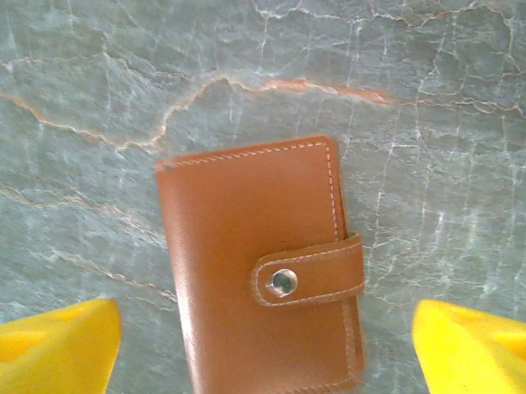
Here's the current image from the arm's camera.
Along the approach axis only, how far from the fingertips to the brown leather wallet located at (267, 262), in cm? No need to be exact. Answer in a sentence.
Counting only the direction the gripper points, the brown leather wallet located at (267, 262) is ahead of the jaw tips by 3 cm.

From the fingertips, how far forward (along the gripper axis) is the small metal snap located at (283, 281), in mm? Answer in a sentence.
Moving straight along its axis, the tool tip reaches the level of the small metal snap located at (283, 281) after 24 mm.

